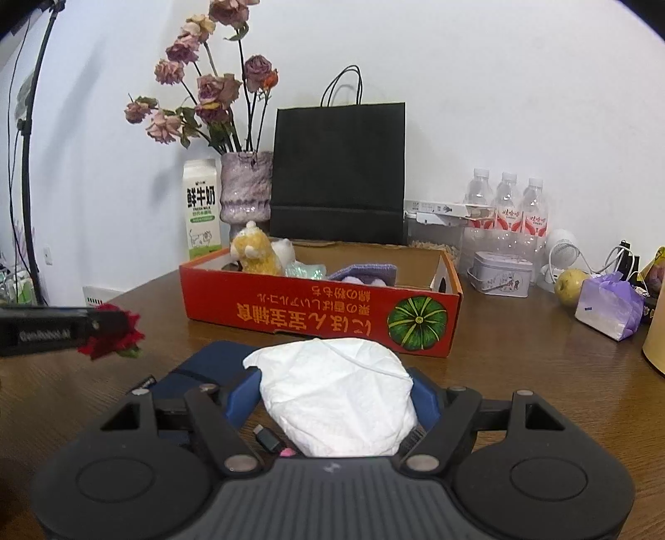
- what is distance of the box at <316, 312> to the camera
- Roughly 0.315 metres from the viewpoint.
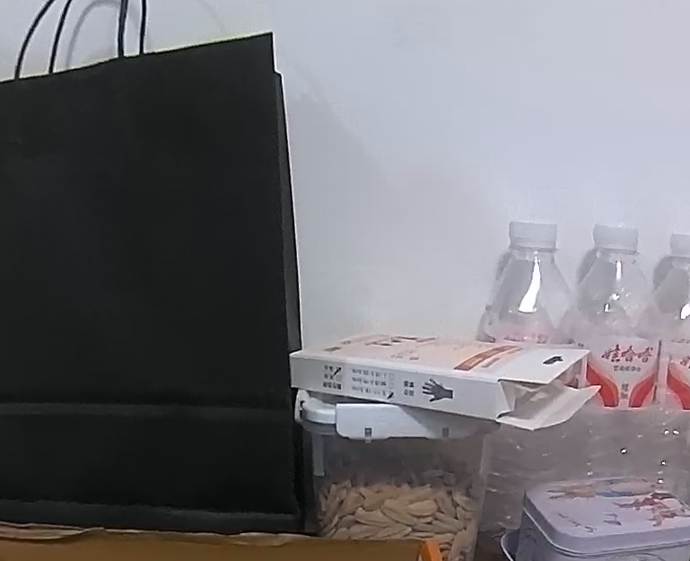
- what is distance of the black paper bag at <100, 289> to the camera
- Roughly 0.349 metres from the viewpoint.
